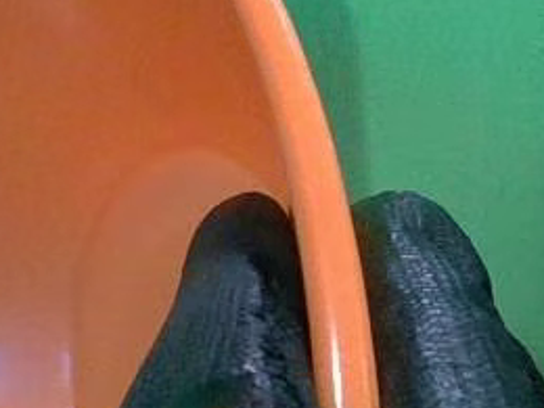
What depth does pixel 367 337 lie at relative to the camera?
0.225 ft

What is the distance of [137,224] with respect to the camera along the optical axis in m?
0.176

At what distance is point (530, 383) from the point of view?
67 mm

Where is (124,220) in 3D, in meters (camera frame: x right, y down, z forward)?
(-0.031, 0.003, 0.180)

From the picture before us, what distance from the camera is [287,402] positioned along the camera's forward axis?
2.46 inches

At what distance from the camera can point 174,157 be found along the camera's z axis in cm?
16.1

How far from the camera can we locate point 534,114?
0.324 meters

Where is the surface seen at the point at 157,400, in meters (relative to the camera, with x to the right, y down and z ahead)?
(-0.009, 0.015, 0.064)

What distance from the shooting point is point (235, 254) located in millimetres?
76

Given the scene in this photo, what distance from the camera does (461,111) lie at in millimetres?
339

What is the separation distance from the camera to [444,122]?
1.131ft

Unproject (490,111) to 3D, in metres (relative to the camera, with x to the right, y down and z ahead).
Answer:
(0.086, -0.036, 0.333)

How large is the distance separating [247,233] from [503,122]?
10.69 inches
